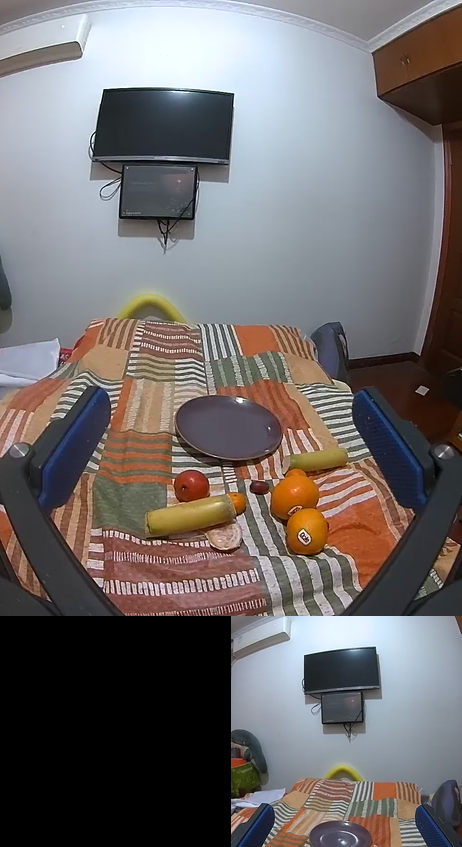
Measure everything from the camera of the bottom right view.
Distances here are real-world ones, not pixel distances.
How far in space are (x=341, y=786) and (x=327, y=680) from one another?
3.527 feet

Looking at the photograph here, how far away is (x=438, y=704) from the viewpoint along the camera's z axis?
147.6cm

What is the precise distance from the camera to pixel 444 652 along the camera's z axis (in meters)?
1.443

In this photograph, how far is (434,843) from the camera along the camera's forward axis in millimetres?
73

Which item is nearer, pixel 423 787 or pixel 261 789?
pixel 423 787

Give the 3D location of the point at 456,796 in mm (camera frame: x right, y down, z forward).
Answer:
(1038, 558, 1240)

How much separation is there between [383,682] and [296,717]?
94.2 centimetres

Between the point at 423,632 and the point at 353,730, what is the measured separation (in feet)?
4.449

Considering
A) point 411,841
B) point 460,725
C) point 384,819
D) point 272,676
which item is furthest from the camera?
point 272,676

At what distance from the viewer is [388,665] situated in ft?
5.079

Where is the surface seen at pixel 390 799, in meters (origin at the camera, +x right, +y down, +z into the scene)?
(0.194, 0.292, 0.672)

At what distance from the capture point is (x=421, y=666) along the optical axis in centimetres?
149.4

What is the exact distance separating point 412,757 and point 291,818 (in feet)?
4.259

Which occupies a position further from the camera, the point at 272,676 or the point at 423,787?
the point at 272,676

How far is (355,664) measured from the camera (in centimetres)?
152.7

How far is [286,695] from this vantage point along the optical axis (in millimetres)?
1716

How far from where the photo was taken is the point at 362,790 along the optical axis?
0.823 meters

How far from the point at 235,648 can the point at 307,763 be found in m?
1.823

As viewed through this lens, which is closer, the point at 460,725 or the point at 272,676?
the point at 460,725

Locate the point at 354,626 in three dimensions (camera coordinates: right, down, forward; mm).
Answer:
(92, -1165, 1587)

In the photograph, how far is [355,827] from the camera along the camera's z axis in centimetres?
49.9

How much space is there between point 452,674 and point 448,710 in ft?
1.334

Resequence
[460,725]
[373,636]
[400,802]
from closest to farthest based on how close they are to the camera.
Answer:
[400,802], [460,725], [373,636]
